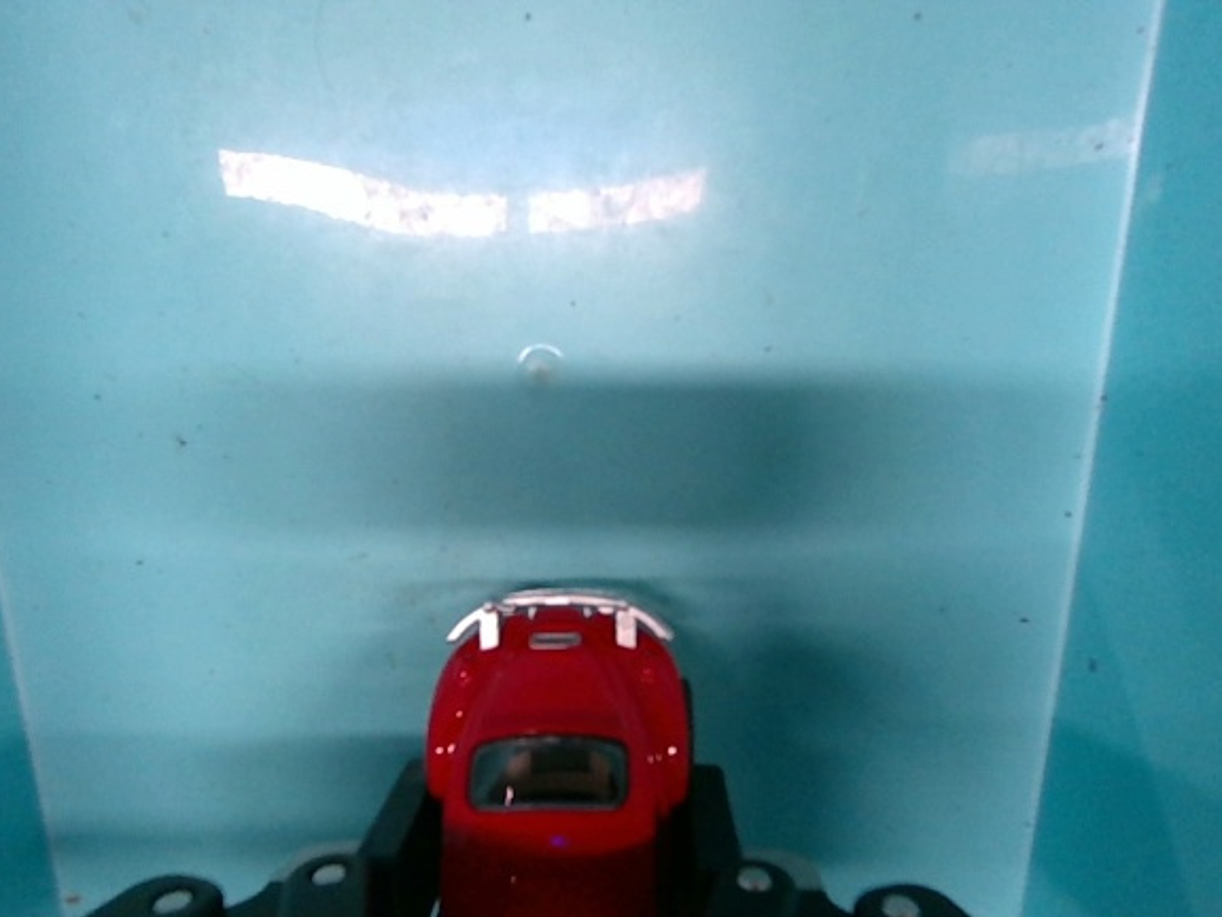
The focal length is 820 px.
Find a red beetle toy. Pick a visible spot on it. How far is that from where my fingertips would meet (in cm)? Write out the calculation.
Where the fingertips would meet: pixel (568, 811), depth ≈ 16.4 cm
Red beetle toy: pixel (559, 720), depth ≈ 12.7 cm
Ahead = object depth - fingertip depth = 12.7 - 16.4 = -3.7 cm
Right of the fingertips ≈ 0.1 cm
Down from the fingertips ≈ -2.8 cm
Total distance = sqrt(ahead^2 + right^2 + down^2) = sqrt((-3.7)^2 + 0.1^2 + (-2.8)^2) = 4.6 cm
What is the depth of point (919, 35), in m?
0.143
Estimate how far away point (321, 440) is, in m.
0.156
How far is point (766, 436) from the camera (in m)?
0.160
